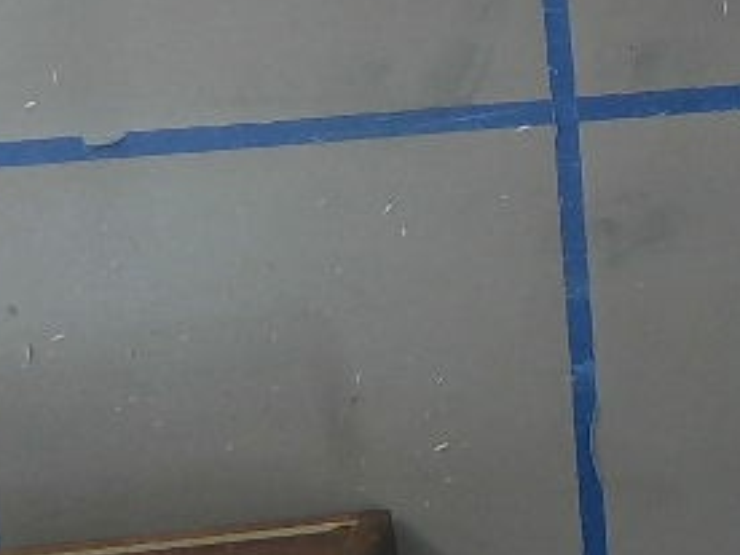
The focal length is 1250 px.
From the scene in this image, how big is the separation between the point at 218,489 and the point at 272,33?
7.26 inches

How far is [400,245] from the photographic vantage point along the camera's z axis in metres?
0.501

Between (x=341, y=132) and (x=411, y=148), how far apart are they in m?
0.028

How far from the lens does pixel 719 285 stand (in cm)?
48.6

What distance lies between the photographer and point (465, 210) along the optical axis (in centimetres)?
49.5

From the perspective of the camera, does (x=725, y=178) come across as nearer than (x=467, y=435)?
Yes

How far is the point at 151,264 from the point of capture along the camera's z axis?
0.516 metres

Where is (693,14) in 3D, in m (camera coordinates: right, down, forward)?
(0.125, -0.102, 0.470)

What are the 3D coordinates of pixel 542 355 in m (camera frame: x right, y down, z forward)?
(0.069, 0.031, 0.500)

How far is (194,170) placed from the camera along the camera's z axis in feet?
1.665

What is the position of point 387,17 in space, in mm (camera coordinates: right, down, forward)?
(6, -102, 487)

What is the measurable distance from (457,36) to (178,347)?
167 mm

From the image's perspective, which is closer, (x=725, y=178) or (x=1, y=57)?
(x=725, y=178)

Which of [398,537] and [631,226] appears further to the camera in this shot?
[398,537]

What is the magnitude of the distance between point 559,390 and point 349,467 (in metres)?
0.090

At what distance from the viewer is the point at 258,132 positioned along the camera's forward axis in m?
0.502

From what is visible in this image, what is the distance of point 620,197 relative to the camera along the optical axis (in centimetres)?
48.6

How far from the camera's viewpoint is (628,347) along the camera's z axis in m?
0.495

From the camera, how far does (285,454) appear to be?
52.1 cm

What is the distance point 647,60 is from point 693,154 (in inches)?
1.63

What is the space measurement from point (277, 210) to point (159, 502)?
128 millimetres
